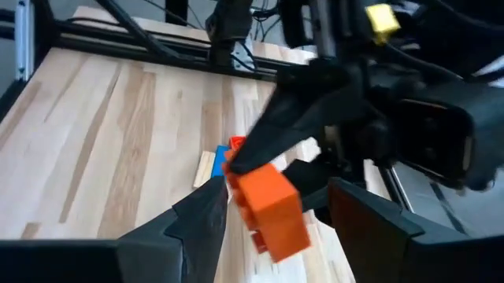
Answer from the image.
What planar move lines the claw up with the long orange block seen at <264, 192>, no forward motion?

Left: 0.7 cm, down: 0.1 cm.

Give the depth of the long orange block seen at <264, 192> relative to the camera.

~10.7 cm.

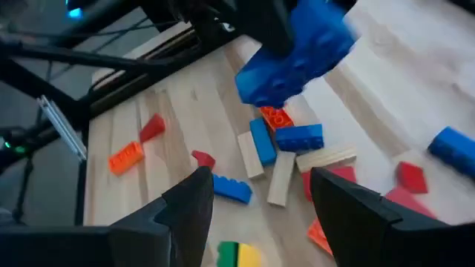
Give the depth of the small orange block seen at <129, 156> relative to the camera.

~45.7 cm.

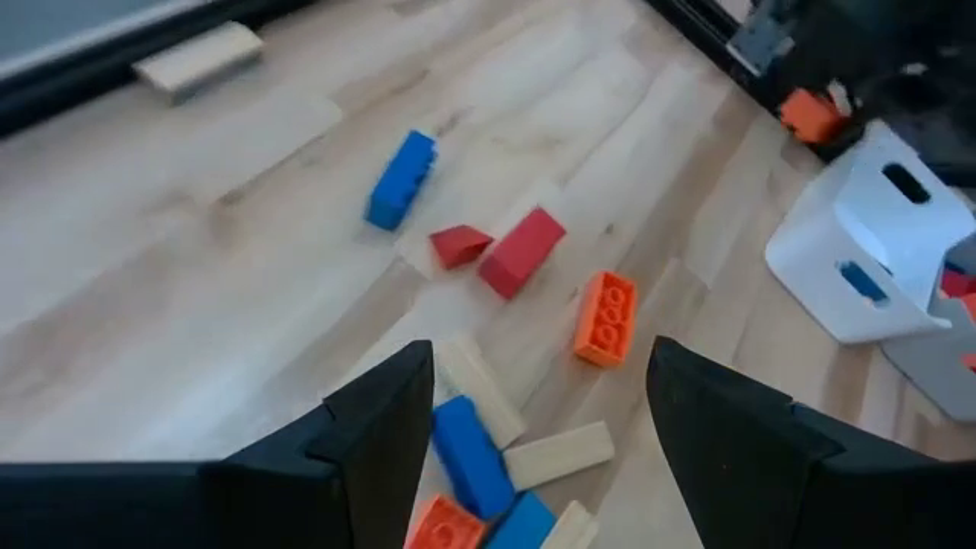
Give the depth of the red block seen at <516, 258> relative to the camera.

~33.5 cm.

